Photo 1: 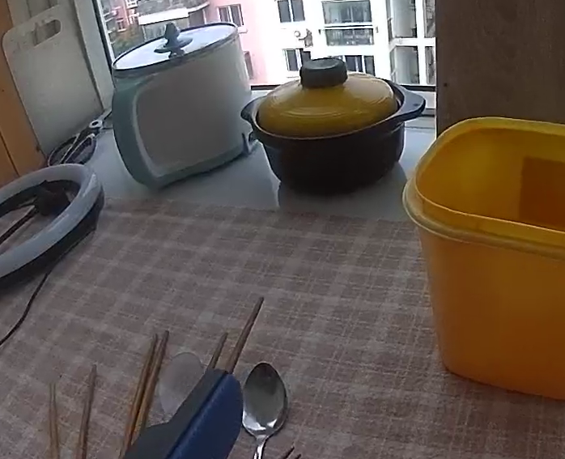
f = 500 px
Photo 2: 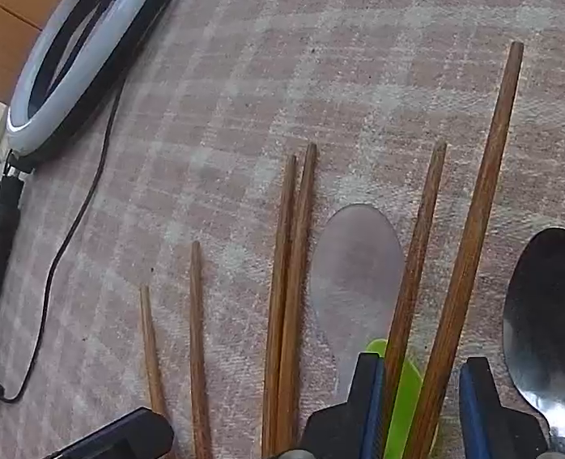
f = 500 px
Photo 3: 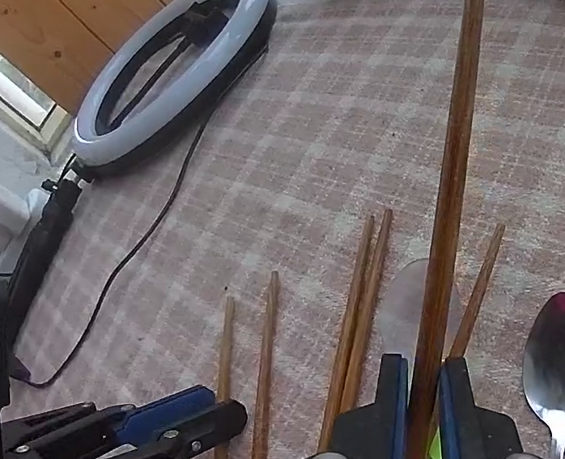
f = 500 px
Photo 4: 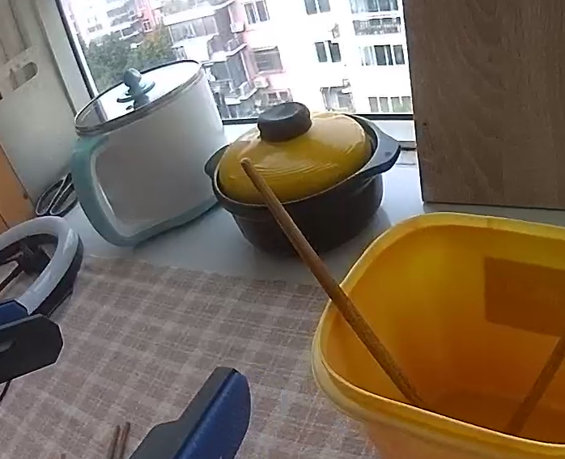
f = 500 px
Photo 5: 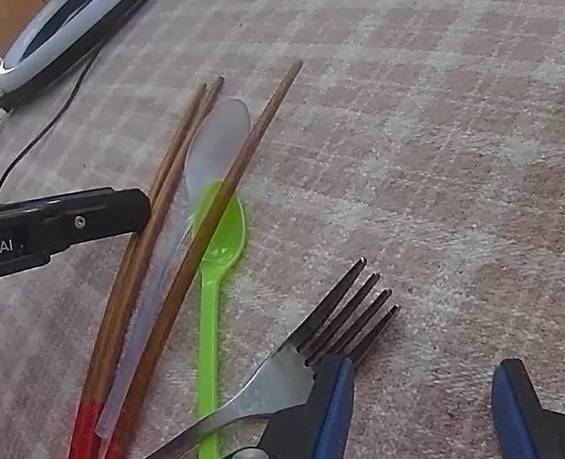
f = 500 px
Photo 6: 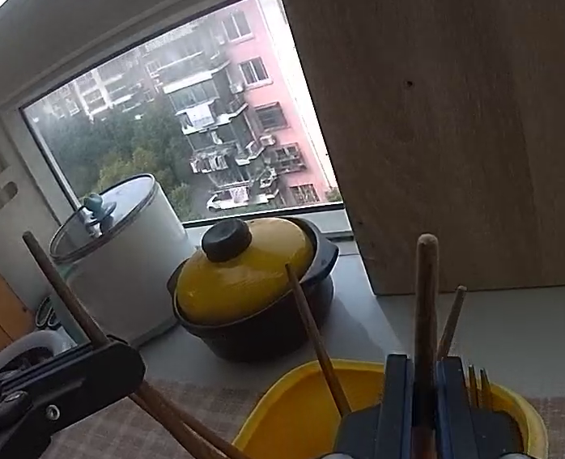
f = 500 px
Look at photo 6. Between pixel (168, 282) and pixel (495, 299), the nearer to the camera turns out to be pixel (495, 299).
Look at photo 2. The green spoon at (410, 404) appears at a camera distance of 139 millimetres.
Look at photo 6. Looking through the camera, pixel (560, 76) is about 314 millimetres away.
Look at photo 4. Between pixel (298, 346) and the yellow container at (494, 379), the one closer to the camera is the yellow container at (494, 379).
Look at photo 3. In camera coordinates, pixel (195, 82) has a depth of 388 millimetres.
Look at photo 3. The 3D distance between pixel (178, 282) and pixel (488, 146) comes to 210 millimetres.
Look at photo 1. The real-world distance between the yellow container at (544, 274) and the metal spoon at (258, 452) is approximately 206 millimetres.
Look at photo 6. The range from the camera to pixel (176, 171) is 729 millimetres.
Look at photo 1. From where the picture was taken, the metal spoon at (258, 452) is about 297 millimetres away.
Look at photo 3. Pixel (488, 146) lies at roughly 233 millimetres from the camera.
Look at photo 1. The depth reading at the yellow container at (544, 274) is 206 millimetres.
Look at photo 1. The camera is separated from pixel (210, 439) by 98 millimetres.
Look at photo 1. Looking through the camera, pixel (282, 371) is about 347 millimetres away.
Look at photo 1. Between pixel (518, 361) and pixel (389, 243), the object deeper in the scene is pixel (389, 243).
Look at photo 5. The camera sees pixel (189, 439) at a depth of 163 millimetres.
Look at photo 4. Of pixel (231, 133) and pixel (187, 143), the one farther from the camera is pixel (231, 133).
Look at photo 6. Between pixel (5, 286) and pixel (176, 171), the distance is 370 millimetres.
